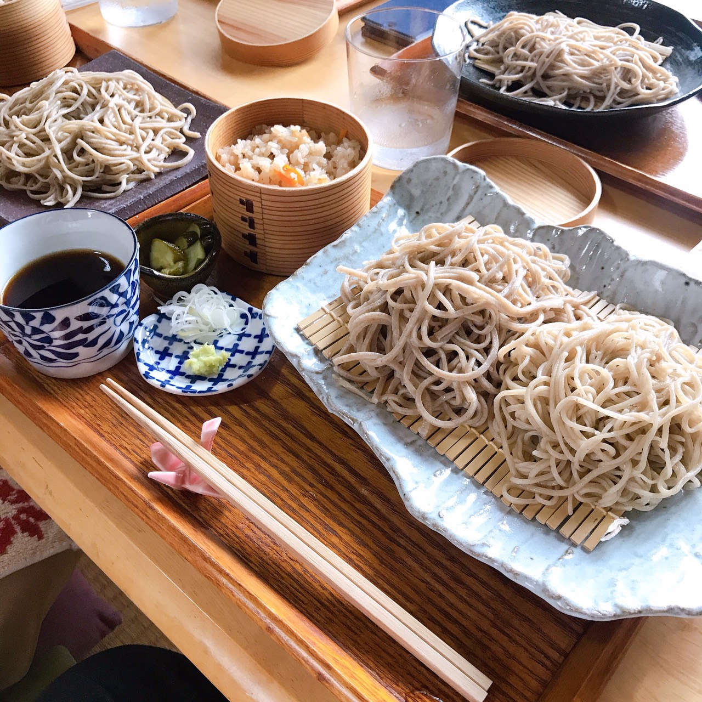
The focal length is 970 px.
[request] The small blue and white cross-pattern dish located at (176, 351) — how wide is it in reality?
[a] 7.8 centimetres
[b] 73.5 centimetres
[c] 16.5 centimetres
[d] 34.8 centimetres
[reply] a
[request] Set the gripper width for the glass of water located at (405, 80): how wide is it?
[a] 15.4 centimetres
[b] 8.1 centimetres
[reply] b
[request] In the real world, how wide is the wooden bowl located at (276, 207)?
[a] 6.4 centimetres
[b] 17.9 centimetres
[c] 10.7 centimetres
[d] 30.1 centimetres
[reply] c
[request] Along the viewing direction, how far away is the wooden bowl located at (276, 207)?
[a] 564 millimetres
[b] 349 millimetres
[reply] a
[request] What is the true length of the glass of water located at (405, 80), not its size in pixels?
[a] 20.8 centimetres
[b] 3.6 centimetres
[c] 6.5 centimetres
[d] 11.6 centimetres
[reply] d
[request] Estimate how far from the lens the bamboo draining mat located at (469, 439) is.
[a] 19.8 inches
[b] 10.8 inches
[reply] a
